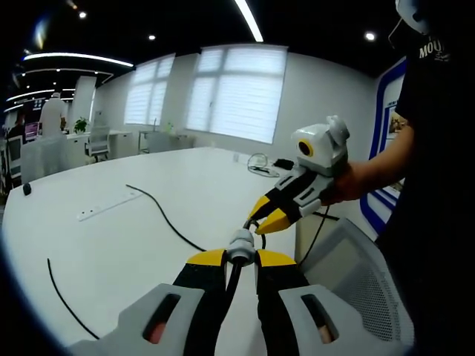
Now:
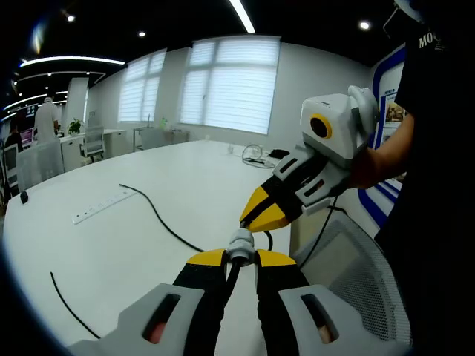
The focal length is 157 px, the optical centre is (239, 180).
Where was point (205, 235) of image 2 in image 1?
[212, 238]
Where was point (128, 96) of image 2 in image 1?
[135, 98]
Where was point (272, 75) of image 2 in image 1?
[278, 84]
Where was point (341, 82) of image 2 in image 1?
[345, 93]
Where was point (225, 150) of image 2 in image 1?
[231, 157]
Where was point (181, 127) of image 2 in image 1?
[187, 133]
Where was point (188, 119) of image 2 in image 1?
[194, 125]
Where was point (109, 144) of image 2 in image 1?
[114, 145]
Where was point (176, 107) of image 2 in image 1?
[182, 112]
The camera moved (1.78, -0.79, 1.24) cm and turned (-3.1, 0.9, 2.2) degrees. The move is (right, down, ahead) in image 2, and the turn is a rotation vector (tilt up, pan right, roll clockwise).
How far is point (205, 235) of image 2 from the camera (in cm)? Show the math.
Same point in image 1: (212, 238)
Lens distortion: small
Without the rotation = (212, 238) rotated by (3.1, -0.9, -2.2) degrees = (212, 230)
Shift in x = 212 - 205 = 7 px, too small to triangulate
Depth by eye: about 39.6 cm
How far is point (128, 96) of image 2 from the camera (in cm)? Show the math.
Same point in image 1: (135, 98)
Lens distortion: too large to triangulate
Depth by eye: about 313.9 cm
